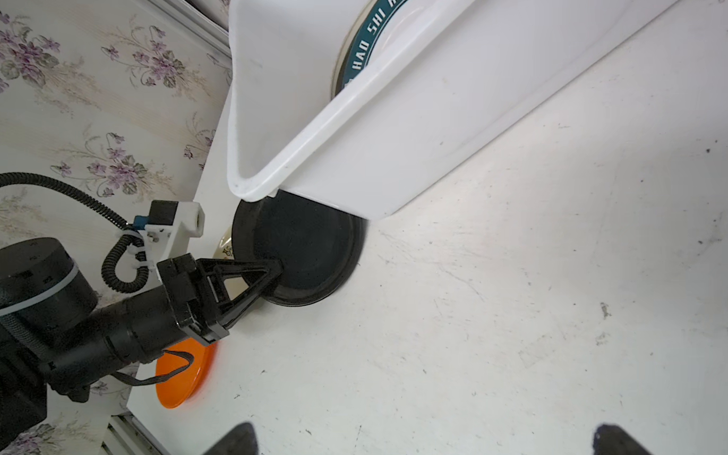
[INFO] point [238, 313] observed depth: 15.2 in.
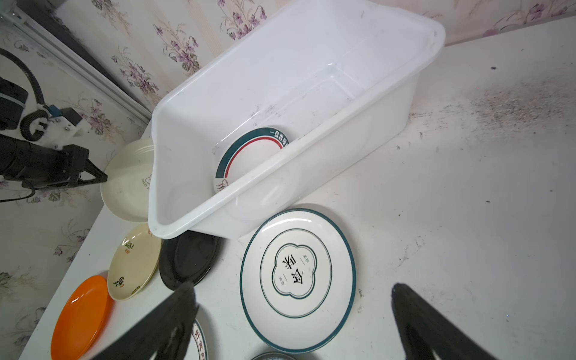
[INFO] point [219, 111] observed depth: 18.4 in.
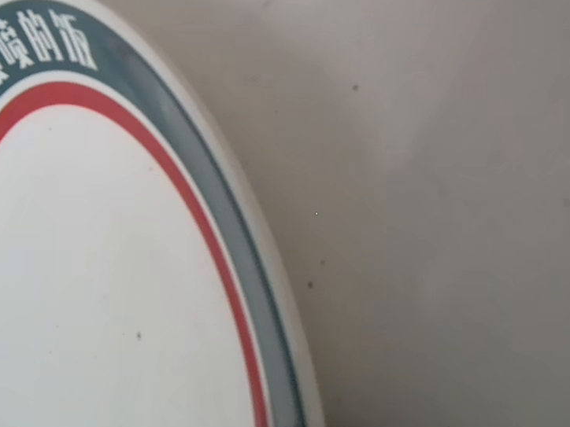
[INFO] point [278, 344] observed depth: 3.5 in.
